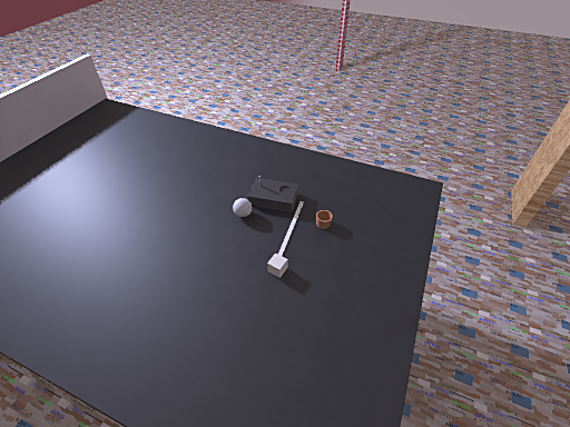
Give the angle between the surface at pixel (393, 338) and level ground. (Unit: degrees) 0 deg
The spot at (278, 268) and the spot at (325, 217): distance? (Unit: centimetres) 25 centimeters
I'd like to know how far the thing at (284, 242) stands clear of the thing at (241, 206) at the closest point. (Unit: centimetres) 13 centimeters
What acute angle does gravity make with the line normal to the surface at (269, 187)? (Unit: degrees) 0 deg
